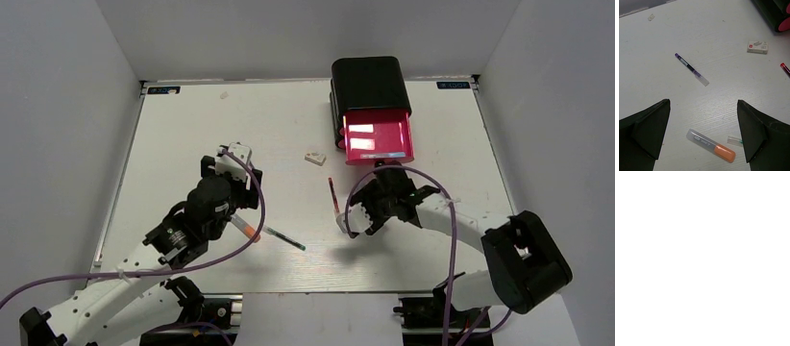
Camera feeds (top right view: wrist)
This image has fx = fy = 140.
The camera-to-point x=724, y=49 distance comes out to 41.7 cm.
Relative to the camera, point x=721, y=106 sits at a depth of 35.2 cm.
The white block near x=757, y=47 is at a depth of 38.6 cm.
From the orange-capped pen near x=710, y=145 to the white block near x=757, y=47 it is 28.6 cm.
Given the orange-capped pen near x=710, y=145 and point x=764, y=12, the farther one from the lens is point x=764, y=12.
